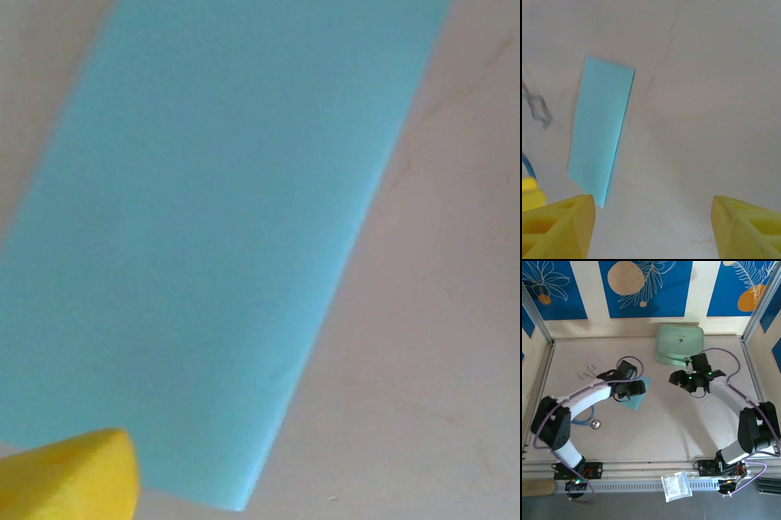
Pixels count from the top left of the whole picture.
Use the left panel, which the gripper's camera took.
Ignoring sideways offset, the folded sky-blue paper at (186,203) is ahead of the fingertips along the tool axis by 9 cm.
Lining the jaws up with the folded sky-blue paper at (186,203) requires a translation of 5 cm to the left and 1 cm up.
